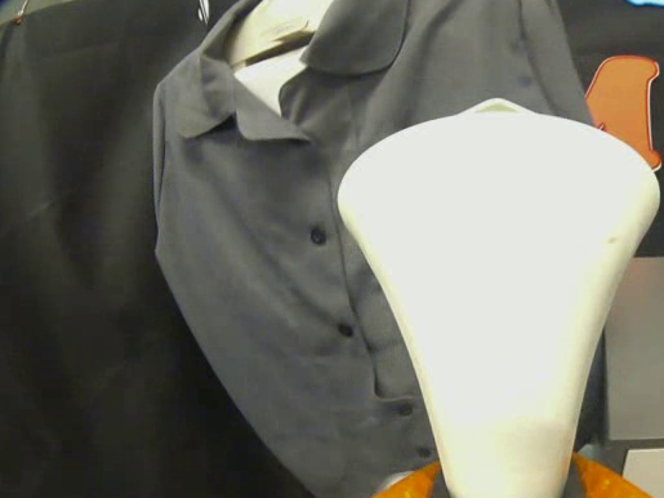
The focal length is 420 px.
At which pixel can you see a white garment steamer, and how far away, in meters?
(495,327), 0.103 meters

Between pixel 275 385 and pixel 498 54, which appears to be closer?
pixel 498 54

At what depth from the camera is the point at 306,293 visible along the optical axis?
0.42m

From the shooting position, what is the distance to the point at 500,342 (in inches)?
4.00

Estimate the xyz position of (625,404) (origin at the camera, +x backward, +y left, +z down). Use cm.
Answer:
(-25.4, -22.6, 14.5)

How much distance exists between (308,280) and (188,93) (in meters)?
0.27

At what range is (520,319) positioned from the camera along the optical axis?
101 millimetres

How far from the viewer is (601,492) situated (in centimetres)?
8.2

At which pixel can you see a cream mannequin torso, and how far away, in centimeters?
(289, 4), 34.4 centimeters

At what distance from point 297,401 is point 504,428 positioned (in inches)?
16.80

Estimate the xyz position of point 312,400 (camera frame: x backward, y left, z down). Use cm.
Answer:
(-47.3, 3.4, 19.8)

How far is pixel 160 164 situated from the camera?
0.49 metres

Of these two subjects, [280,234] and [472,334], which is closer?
[472,334]

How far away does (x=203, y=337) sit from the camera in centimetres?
52.6

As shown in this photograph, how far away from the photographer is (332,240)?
393 mm

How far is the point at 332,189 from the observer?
0.38 m

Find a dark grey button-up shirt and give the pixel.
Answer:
(276, 249)

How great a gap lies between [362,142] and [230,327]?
0.29 meters

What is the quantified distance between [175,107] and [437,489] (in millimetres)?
485

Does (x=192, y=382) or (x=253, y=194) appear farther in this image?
(x=192, y=382)
